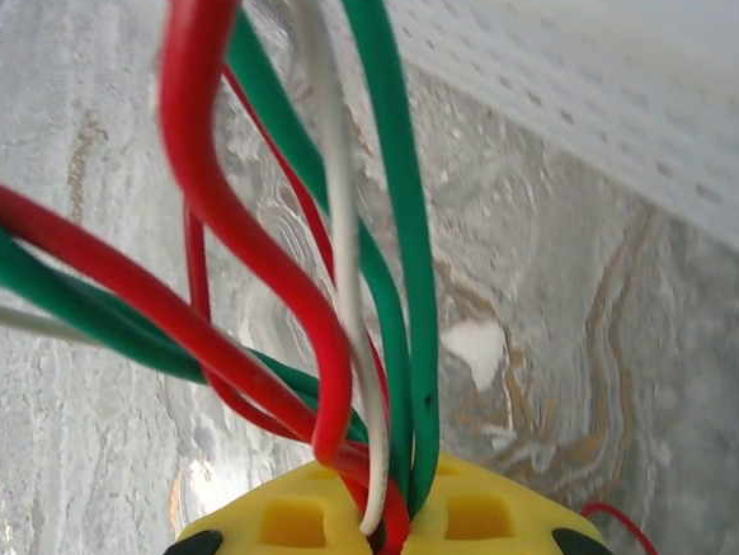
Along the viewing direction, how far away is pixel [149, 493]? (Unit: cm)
16.8 cm.
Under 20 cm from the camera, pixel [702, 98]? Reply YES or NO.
YES.
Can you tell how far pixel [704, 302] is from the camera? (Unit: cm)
14.0 cm.
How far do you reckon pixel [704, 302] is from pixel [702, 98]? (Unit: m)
0.079 m.
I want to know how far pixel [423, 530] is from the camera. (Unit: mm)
63 mm.
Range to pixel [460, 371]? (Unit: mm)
153 mm.
